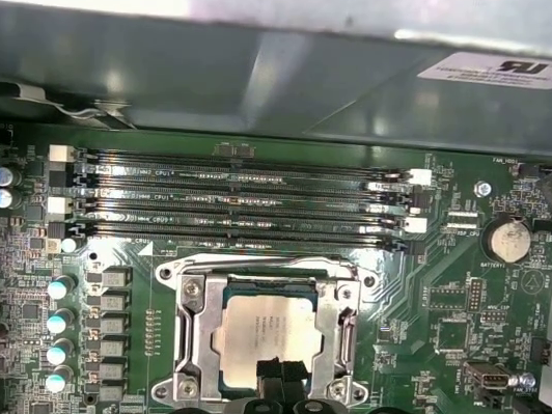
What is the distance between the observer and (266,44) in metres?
0.077

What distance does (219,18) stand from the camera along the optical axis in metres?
0.035

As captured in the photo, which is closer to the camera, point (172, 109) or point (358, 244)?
point (172, 109)

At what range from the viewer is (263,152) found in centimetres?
18.5

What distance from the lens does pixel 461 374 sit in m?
0.207

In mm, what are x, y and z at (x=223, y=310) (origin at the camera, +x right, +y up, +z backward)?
(-24, -47, -182)

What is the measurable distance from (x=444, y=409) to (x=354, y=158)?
0.443 ft

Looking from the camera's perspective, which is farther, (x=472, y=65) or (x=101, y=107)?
(x=101, y=107)

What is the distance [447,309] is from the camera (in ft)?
0.668

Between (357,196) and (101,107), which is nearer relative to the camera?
(101,107)

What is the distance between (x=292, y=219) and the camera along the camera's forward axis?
0.188 metres

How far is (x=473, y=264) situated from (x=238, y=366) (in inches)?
4.88

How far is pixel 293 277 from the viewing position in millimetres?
187

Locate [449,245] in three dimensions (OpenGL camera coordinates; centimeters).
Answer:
(8.4, -1.9, -20.2)

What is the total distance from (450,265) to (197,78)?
15.5 cm

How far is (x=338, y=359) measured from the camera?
0.626 feet

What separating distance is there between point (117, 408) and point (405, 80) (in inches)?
7.21
